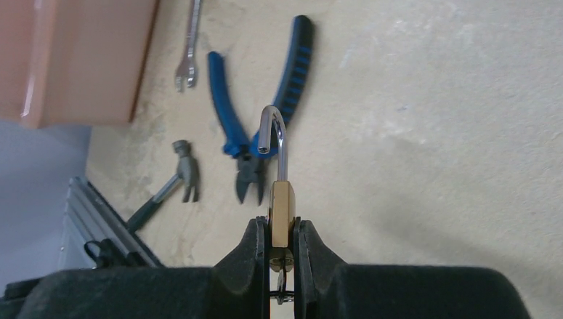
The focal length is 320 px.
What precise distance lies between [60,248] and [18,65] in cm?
44.4

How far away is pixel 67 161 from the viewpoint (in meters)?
0.579

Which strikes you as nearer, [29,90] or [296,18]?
[296,18]

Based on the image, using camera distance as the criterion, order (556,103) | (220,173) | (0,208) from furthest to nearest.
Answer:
1. (0,208)
2. (220,173)
3. (556,103)

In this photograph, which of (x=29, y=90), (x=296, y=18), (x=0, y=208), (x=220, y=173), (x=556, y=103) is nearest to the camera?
(x=556, y=103)

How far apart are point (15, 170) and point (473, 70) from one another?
0.662 meters

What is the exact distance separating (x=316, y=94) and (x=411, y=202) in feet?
0.337

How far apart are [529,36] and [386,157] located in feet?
0.306

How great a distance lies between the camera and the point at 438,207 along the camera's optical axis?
0.576 ft

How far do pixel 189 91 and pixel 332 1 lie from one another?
186 mm

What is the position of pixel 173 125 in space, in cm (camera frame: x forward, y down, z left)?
(36.8, -3.9, 12.5)

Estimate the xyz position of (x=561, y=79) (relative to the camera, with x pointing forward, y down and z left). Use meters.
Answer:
(0.142, -0.037, -0.130)

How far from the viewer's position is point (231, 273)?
3.01 inches

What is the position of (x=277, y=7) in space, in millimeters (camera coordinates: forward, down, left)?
(265, -128, 4)

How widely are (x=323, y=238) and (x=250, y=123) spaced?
4.70 inches

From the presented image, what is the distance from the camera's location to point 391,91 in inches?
7.73

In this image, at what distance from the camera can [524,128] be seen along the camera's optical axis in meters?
0.151

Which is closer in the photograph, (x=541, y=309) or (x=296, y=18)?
(x=541, y=309)

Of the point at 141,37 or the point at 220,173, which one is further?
the point at 141,37

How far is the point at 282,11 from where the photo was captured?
10.24 inches

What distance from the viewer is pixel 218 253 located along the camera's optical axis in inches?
12.06

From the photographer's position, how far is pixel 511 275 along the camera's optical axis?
0.497 ft

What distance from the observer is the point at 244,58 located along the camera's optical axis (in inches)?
11.40
